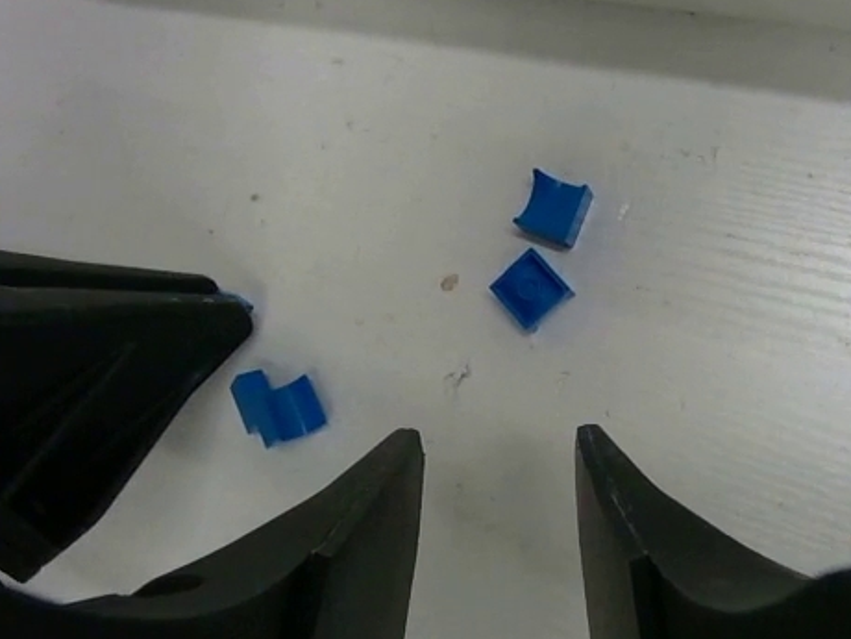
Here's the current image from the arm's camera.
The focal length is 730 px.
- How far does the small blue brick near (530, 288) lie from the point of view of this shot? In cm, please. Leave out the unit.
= 19.3
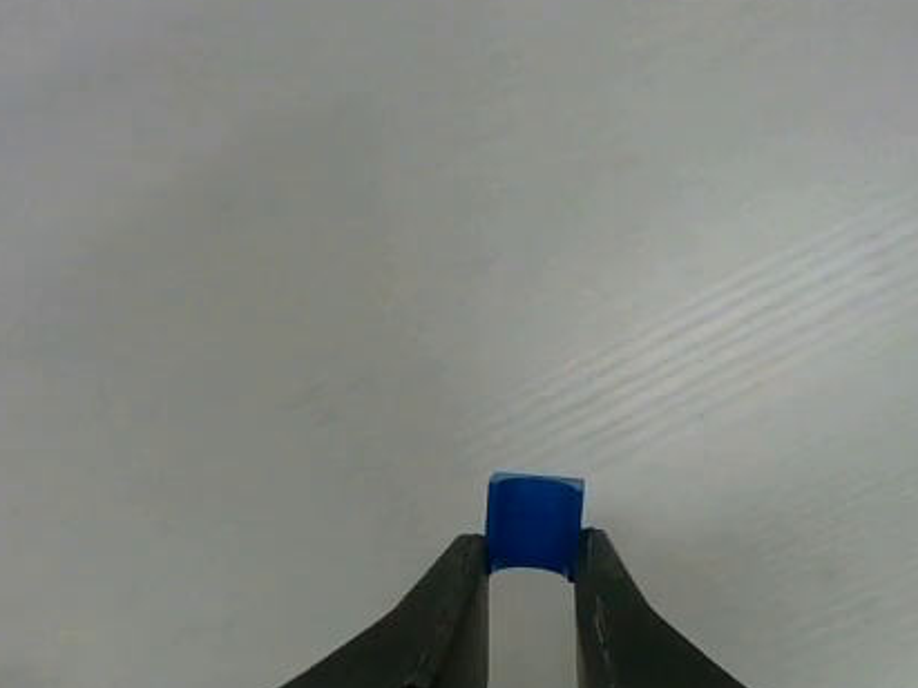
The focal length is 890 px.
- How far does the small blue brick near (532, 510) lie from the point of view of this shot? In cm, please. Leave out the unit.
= 14.1
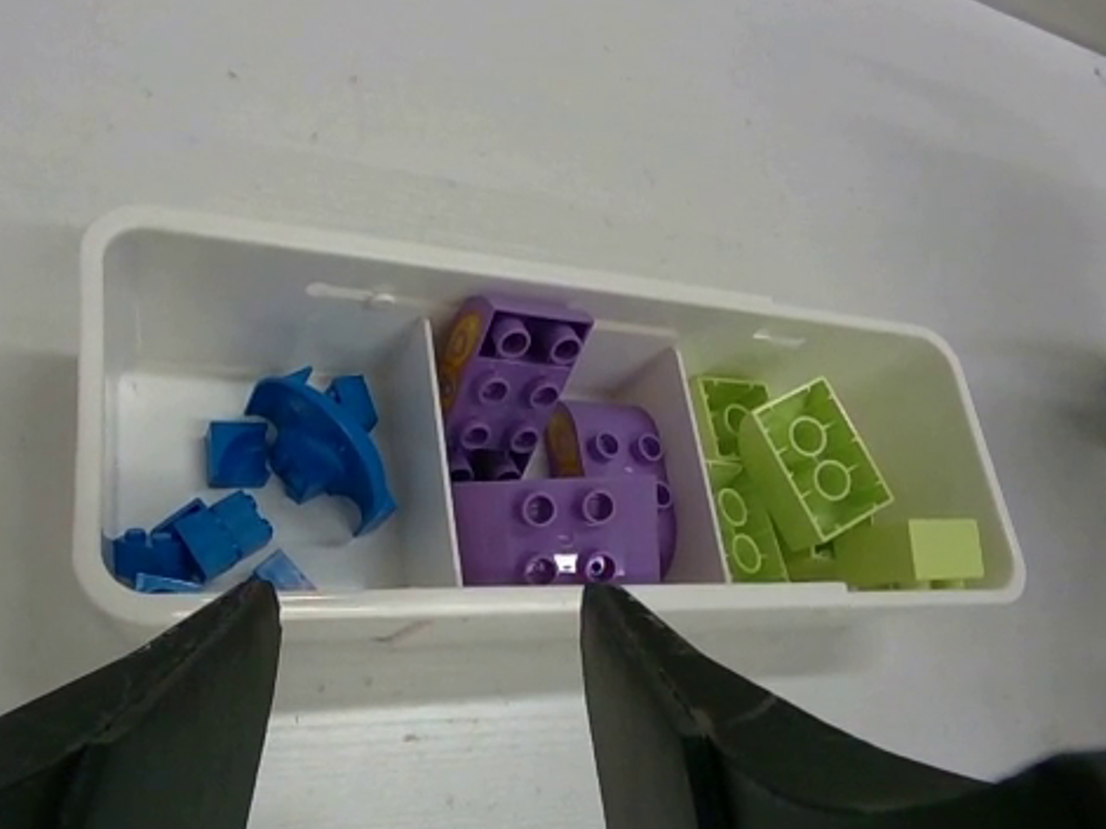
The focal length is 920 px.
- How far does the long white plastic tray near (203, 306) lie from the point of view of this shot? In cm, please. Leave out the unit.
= 23.6
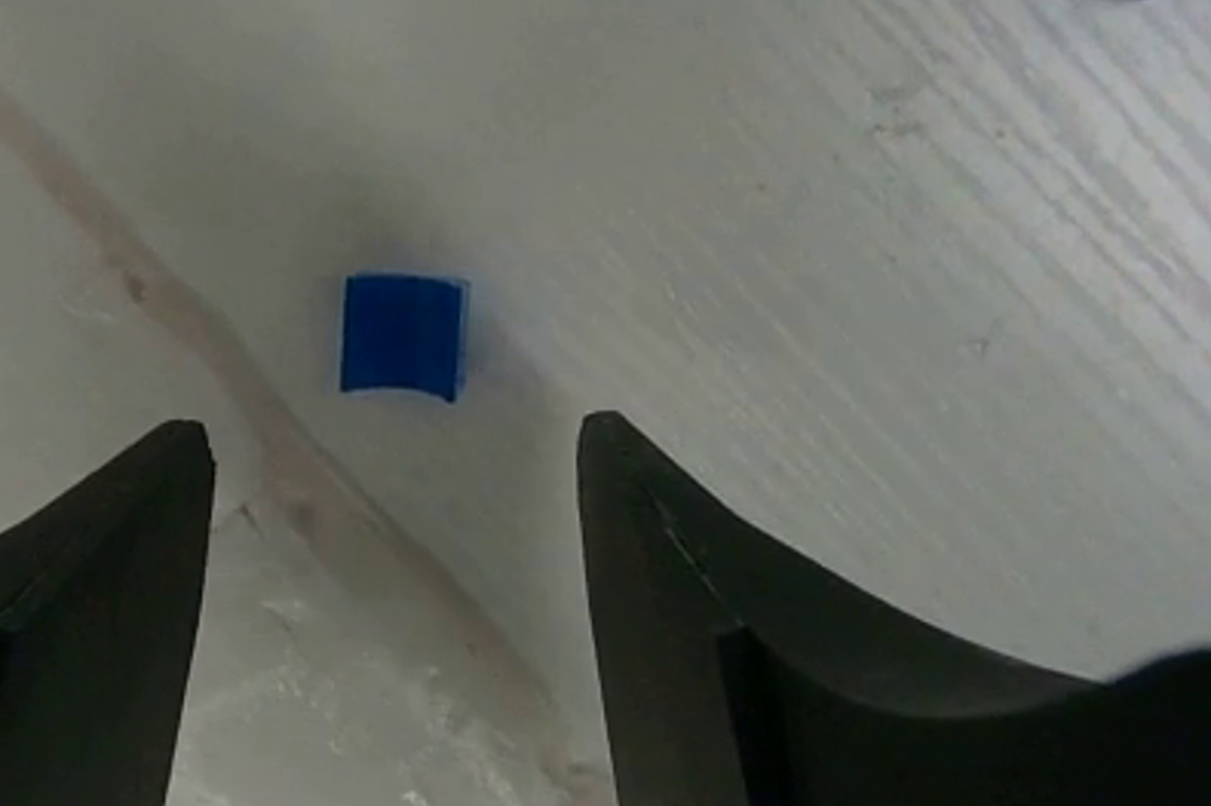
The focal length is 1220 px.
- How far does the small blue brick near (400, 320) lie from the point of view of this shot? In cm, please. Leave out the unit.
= 16.4
